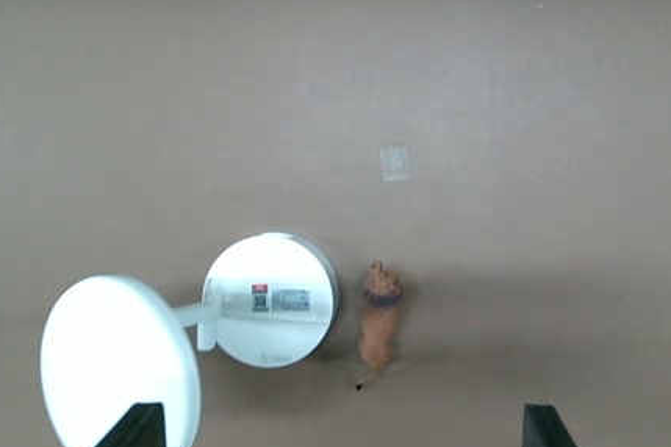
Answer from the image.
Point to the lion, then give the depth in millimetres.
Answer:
(x=382, y=332), 514 millimeters
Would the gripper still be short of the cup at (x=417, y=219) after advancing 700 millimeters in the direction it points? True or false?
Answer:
No cup in this image.
